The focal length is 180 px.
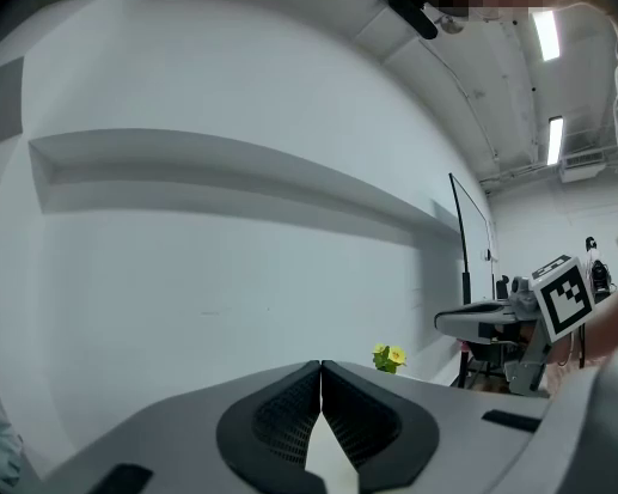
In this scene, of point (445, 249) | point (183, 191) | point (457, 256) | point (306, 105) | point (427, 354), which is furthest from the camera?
point (457, 256)

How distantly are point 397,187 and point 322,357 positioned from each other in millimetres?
804

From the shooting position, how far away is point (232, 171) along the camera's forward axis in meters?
0.567

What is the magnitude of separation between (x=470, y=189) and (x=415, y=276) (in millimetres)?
2113

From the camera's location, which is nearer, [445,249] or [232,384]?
[232,384]

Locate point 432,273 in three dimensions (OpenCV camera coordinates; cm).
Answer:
(87.0, 17.0, 110.4)

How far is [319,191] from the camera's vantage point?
73.2cm

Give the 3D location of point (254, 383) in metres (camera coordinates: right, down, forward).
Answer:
(-0.028, 0.066, 0.072)

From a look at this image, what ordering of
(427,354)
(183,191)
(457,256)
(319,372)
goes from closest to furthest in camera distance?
(319,372) < (183,191) < (427,354) < (457,256)

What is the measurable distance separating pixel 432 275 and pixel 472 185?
2315 millimetres

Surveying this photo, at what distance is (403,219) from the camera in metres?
1.009

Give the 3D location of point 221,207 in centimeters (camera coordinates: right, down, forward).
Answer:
(-27.4, -12.8, 54.1)

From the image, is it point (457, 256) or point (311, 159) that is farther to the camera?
point (457, 256)

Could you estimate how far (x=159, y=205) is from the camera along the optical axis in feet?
1.474

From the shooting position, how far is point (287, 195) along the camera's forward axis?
663 millimetres

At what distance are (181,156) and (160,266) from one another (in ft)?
1.054

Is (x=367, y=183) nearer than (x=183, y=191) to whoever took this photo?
No

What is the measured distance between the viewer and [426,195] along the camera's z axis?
944 mm

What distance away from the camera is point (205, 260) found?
1.596ft

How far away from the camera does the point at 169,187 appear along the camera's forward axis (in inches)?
18.51

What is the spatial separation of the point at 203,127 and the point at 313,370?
0.559m

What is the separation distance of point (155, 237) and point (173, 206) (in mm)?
105

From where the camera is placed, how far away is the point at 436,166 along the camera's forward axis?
3.996ft
